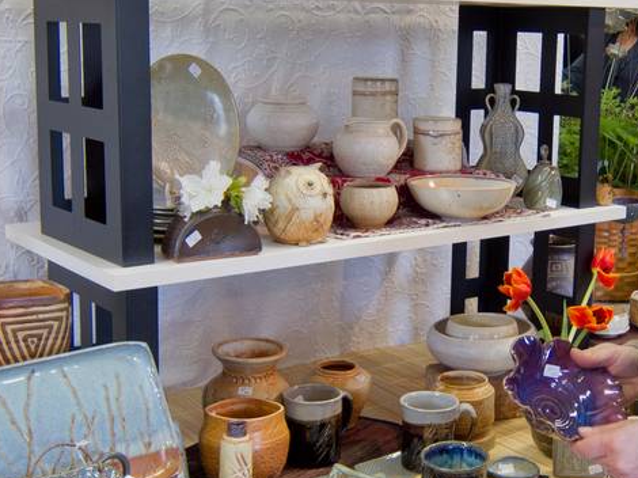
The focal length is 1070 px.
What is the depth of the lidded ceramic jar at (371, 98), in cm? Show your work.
Edges: (350, 98), (399, 98)
Real span ≈ 9.4 cm
Apparent span = 399 − 350 = 49 px
Distance from the camera = focal length × real span ÷ apparent span = 1070 × 9.4 ÷ 49 = 205.3 cm
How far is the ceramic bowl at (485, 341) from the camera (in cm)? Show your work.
Edges: (425, 341), (532, 326)
Real span ≈ 19.4 cm
Apparent span = √((532 − 425)² + (341 − 326)²) = 108 px
Distance from the camera = focal length × real span ÷ apparent span = 1070 × 19.4 ÷ 108 = 192.2 cm
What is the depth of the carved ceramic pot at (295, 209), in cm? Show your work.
Edges: (300, 165), (301, 246)
Real span ≈ 12.3 cm
Apparent span = √((301 − 300)² + (246 − 165)²) = 81 px
Distance from the camera = focal length × real span ÷ apparent span = 1070 × 12.3 ÷ 81 = 162.5 cm
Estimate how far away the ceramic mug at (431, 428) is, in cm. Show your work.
Edges: (418, 390), (418, 472)
Real span ≈ 12.8 cm
Apparent span = 472 − 390 = 82 px
Distance from the camera = focal length × real span ÷ apparent span = 1070 × 12.8 ÷ 82 = 167.0 cm
